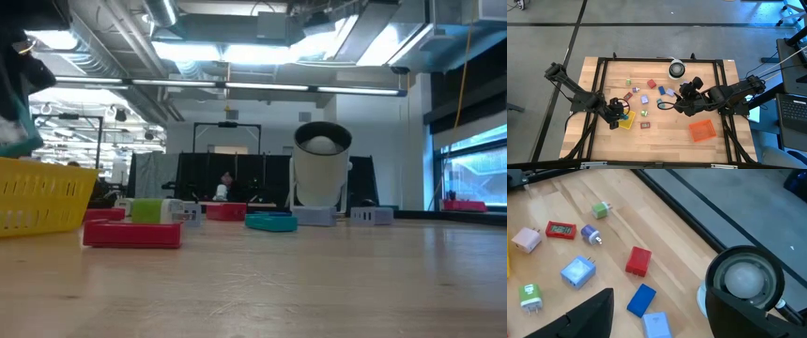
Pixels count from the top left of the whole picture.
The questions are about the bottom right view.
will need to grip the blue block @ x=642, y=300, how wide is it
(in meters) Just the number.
0.036
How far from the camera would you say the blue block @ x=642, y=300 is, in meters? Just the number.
0.416
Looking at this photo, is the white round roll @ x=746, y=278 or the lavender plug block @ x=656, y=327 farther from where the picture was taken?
lavender plug block
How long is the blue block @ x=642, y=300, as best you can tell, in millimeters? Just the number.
64
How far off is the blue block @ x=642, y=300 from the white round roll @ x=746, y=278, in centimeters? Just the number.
19.4
